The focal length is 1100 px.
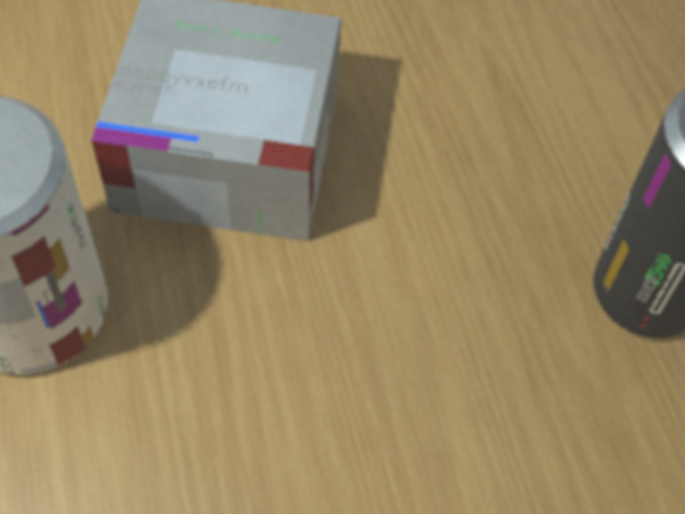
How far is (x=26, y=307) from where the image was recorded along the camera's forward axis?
44.2 cm

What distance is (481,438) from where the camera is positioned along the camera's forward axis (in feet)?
1.60

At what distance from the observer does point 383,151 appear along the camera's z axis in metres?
0.56

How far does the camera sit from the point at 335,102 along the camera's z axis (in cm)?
56.8

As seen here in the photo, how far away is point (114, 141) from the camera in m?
0.48

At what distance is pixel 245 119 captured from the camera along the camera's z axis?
492mm

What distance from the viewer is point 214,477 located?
47.7 centimetres

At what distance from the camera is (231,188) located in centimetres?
50.2
